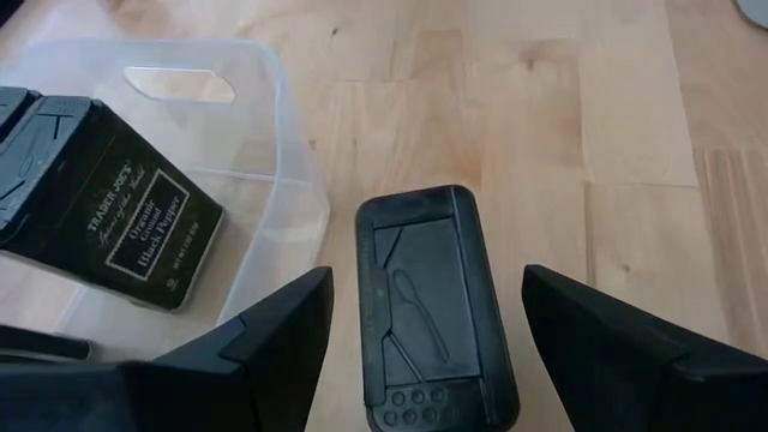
From the fingertips, the distance to the black boxy spice tin at pixel x=435, y=305 comes to 2.7cm.
